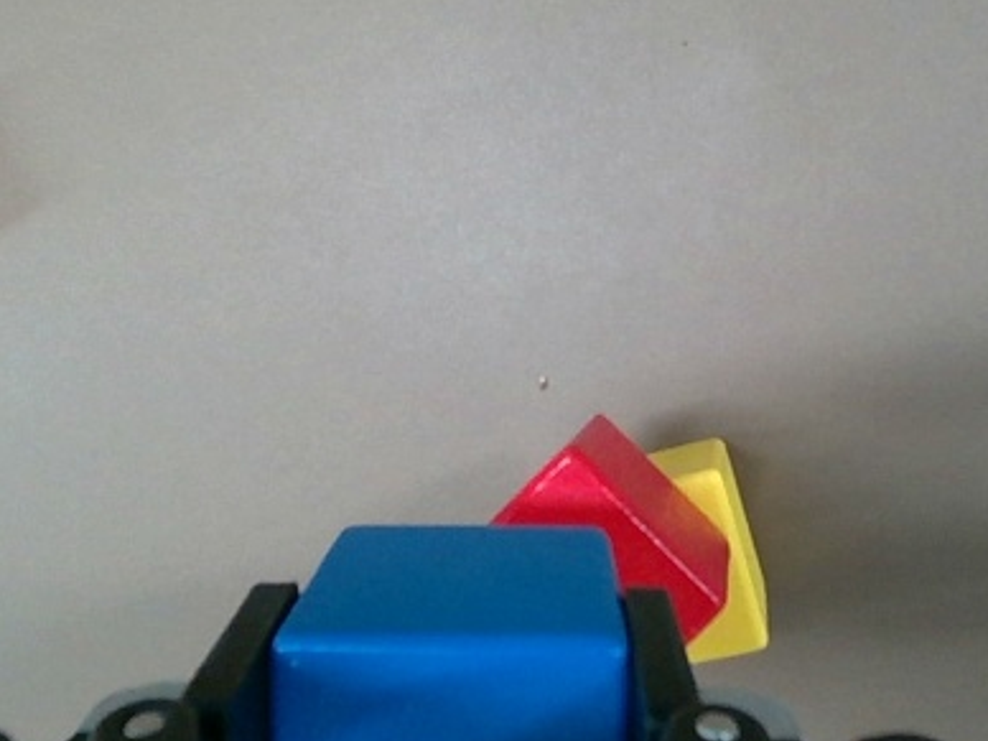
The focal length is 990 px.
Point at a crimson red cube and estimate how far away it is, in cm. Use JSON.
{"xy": [602, 482], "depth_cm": 21.1}
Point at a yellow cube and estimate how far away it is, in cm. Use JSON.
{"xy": [696, 464], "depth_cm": 27.3}
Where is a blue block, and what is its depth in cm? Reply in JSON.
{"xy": [449, 706], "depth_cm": 13.2}
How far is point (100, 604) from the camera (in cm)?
34.4
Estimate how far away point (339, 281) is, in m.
0.325
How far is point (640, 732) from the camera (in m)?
0.124
